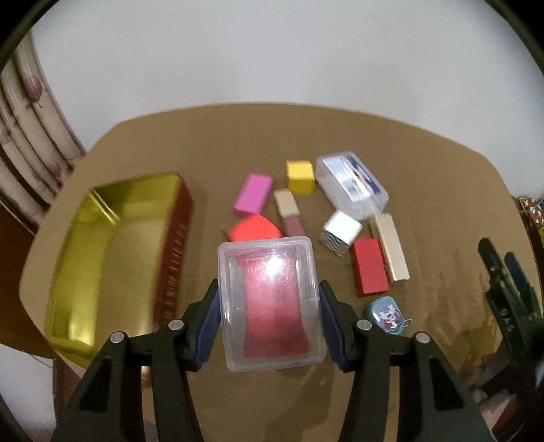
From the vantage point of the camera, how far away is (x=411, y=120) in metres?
0.35

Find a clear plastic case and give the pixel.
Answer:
(269, 302)

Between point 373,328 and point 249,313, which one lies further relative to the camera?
point 249,313

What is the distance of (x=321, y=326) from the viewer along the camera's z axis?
95 millimetres

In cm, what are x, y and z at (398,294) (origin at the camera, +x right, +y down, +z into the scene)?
(13.1, 6.5, 17.9)

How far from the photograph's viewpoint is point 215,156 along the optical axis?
1.000ft

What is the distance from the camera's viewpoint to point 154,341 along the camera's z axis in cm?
6.3

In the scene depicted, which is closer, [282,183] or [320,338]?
[320,338]

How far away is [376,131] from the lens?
339 millimetres

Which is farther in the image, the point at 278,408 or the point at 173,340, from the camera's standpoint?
the point at 278,408

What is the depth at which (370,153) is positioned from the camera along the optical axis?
298mm

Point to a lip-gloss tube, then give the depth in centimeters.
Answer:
[289,210], 23.6 centimeters

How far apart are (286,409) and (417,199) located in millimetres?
299

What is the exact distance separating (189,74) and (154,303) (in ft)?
1.52

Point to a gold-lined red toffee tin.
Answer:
(112, 251)

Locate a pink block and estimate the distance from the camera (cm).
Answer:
(253, 194), 25.0 cm

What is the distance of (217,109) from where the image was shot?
40.7 cm

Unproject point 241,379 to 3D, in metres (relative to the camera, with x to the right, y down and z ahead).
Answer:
(-0.024, 0.128, 0.146)

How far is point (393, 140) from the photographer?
323mm

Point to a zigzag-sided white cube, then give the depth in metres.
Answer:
(341,232), 0.204 metres

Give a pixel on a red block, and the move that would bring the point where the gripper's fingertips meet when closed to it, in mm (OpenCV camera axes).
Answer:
(368, 266), offset (100, 1, 64)

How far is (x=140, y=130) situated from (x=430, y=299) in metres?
0.63

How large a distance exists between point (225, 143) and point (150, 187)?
148 millimetres
